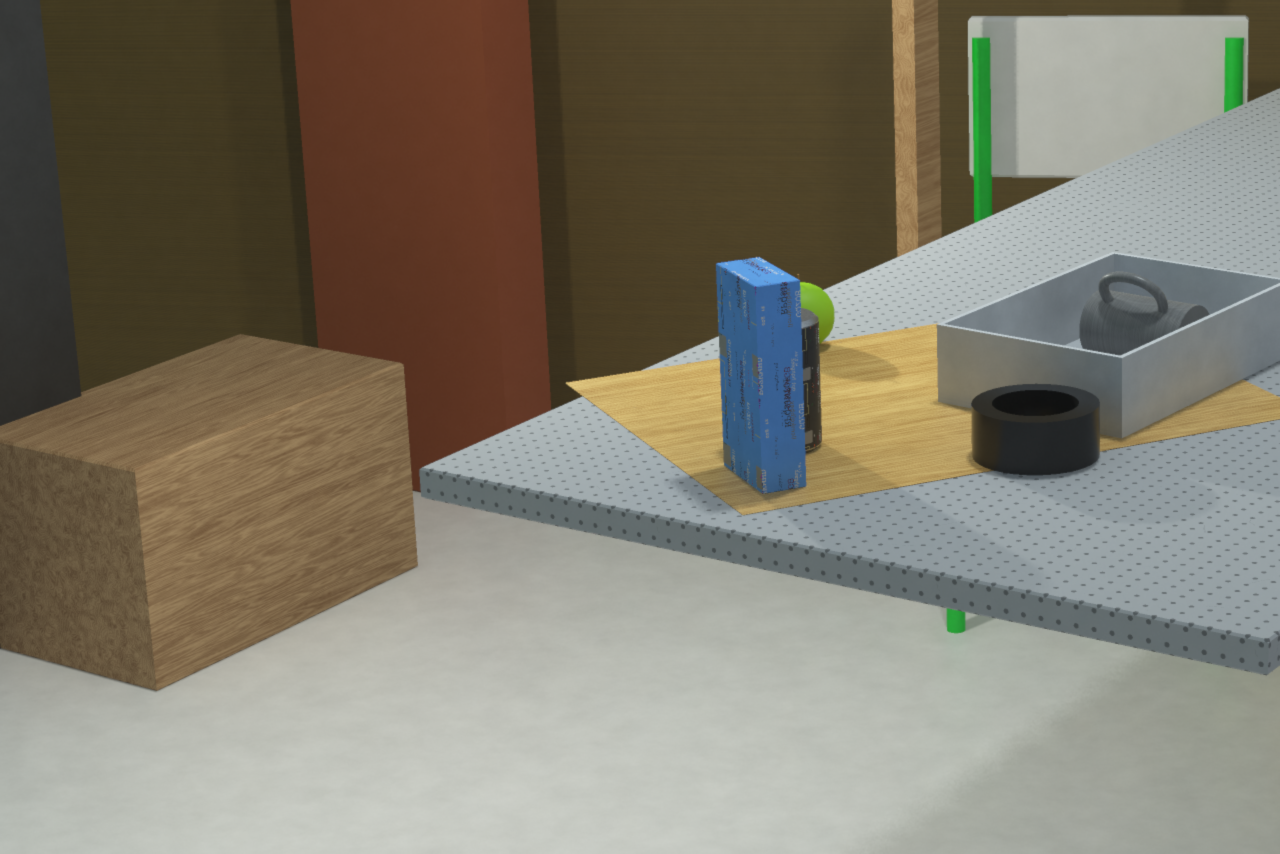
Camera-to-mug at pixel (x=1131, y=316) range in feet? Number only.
9.7
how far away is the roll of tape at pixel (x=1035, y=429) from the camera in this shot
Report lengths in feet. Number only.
8.8
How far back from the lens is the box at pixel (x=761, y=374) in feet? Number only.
8.7
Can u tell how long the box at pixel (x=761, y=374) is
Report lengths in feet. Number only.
0.7
